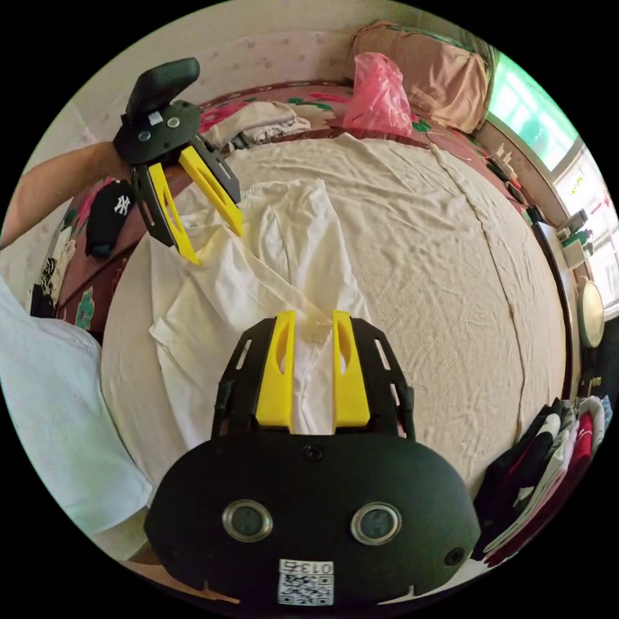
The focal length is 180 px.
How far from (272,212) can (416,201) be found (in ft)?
0.830

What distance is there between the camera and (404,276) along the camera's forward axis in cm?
22.2

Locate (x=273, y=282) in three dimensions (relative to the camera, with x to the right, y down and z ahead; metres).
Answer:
(-0.045, -0.039, 0.208)

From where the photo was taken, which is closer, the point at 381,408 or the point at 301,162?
the point at 381,408

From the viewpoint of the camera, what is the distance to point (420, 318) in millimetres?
212

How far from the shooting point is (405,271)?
0.223 metres

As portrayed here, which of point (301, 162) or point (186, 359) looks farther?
point (301, 162)

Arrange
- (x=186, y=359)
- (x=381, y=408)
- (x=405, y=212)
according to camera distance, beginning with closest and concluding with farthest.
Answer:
(x=381, y=408), (x=186, y=359), (x=405, y=212)

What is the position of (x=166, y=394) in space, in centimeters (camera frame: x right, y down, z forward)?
(-20.2, 11.1, 19.0)

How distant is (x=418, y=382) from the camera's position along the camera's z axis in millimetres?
197

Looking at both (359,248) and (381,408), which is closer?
(381,408)

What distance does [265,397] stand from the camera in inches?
2.61

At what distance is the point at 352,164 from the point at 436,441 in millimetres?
487

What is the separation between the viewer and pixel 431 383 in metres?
0.197

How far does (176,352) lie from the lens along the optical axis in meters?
0.197

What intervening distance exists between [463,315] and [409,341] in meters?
0.110

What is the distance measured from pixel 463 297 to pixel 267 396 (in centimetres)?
30.3

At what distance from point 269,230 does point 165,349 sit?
218 mm

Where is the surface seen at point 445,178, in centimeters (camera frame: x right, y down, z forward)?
(32.3, -32.8, 28.2)

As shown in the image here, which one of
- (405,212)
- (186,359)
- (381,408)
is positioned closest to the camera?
(381,408)

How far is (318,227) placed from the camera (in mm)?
225

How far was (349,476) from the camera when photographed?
3.8cm

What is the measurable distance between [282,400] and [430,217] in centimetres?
34.8
